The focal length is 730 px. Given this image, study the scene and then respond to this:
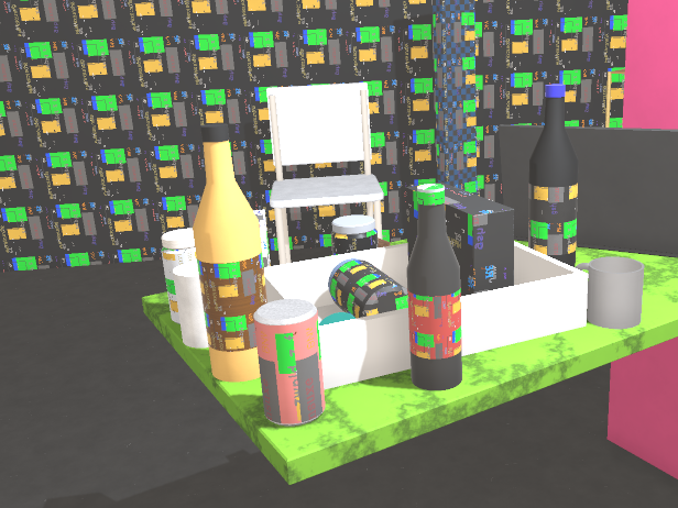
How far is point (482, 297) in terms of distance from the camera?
2.937 feet

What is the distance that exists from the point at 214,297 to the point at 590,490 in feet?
4.020

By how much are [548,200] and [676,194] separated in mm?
231

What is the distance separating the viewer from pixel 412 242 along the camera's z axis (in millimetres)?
1084

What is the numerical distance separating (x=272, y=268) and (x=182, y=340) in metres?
0.158

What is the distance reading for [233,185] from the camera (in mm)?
849

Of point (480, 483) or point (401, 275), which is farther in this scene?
point (480, 483)

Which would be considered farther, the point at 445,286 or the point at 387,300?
the point at 387,300

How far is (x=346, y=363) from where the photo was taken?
0.853m

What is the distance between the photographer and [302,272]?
107.6 centimetres

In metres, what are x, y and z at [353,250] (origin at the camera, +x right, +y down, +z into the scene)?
(0.023, -0.006, 1.122)

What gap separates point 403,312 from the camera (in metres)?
0.862

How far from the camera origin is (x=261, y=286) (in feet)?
2.883

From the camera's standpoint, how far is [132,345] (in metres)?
2.746

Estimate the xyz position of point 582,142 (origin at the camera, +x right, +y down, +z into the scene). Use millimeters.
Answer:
(411, -189, 1210)

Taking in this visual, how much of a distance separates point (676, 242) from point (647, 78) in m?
0.533
